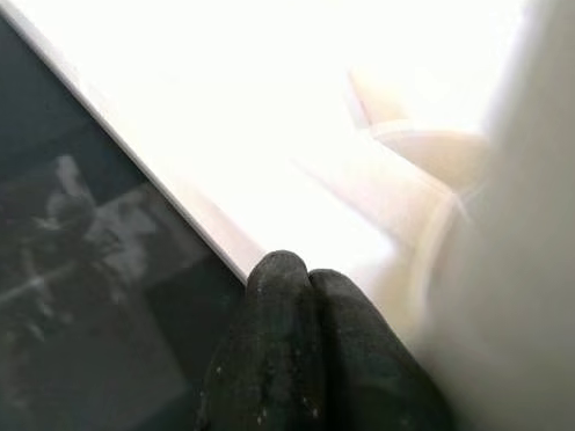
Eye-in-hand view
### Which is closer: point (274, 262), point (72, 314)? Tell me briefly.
Point (274, 262) and point (72, 314) differ in depth, and the closer of them is point (274, 262).

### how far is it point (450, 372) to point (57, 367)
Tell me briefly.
Taking depth into account, point (450, 372) and point (57, 367) are 13.8 centimetres apart.

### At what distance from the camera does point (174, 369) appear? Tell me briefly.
In this image, the depth of point (174, 369) is roughly 16.2 centimetres.

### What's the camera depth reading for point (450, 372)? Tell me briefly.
Measured from the camera, point (450, 372) is 8.5 centimetres away.

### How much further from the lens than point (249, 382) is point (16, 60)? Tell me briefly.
The extra depth of point (16, 60) over point (249, 382) is 21.8 centimetres.

